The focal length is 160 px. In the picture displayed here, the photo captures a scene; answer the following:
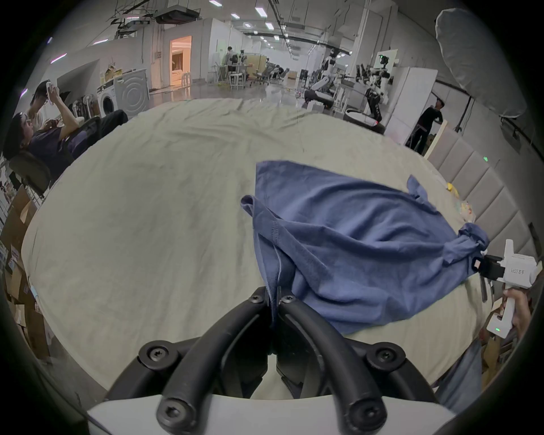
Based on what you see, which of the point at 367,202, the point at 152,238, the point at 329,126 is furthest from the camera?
the point at 329,126

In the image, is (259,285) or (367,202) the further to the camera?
(367,202)

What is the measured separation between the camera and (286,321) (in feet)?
0.245

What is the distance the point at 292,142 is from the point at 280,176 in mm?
193

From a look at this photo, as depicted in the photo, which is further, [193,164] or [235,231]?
[193,164]

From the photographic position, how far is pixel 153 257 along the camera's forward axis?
17.6 centimetres

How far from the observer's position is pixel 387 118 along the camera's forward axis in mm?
2406

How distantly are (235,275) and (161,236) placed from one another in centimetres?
12.3

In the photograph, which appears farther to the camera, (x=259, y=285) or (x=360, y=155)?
(x=360, y=155)

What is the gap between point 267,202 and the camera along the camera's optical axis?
10.14 inches

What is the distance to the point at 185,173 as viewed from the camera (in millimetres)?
283

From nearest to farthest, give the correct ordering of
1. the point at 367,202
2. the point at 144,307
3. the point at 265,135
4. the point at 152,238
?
the point at 144,307
the point at 152,238
the point at 367,202
the point at 265,135

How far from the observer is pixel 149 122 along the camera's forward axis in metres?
0.465

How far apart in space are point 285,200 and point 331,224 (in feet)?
0.272

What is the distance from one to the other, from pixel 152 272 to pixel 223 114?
1.938 ft

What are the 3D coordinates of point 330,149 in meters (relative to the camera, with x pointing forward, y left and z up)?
(0.442, -0.176, 0.207)

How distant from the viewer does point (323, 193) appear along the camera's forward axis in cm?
27.9

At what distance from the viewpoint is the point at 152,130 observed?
40.7 cm

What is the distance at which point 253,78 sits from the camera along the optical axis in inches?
175.93

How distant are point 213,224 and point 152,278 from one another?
0.377 feet

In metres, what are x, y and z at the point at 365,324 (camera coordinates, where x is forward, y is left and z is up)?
(0.151, -0.117, -0.133)

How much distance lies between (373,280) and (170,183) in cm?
37.5

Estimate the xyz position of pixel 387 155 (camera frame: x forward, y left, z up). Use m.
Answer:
(0.556, -0.505, 0.273)
